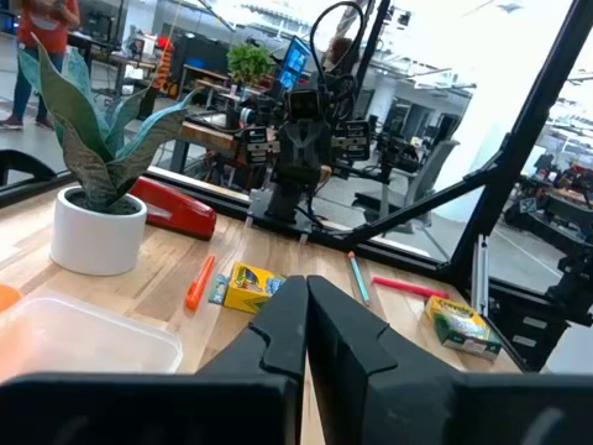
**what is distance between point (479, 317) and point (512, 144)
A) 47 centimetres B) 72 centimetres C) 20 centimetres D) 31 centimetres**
D

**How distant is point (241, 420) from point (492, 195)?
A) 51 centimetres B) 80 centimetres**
B

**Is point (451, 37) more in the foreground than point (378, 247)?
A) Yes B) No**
B

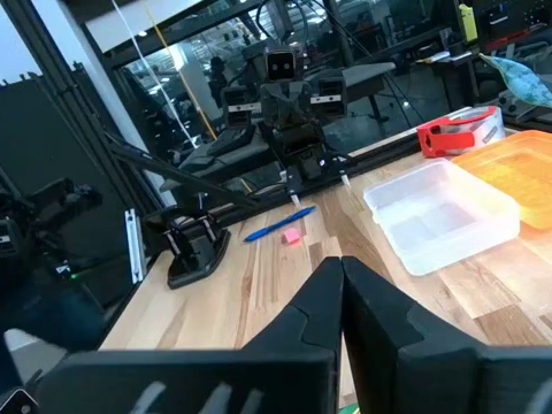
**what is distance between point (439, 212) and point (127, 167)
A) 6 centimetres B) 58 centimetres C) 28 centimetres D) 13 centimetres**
B

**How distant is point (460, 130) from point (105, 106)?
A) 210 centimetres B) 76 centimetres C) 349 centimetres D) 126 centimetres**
C

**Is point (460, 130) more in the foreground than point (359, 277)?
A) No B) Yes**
A

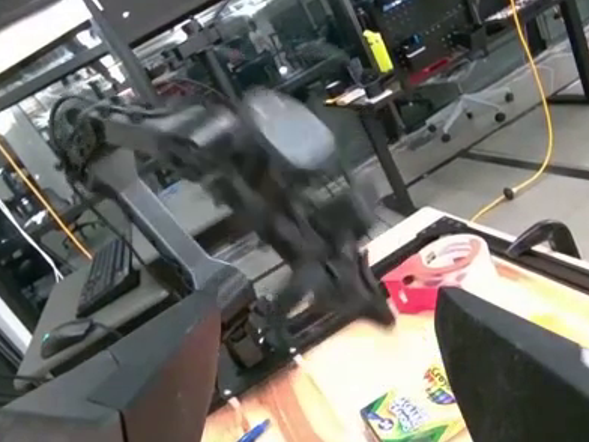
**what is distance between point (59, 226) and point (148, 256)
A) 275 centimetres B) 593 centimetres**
A

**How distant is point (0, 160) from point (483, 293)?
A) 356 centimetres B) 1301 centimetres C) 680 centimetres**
A

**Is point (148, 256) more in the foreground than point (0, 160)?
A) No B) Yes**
B

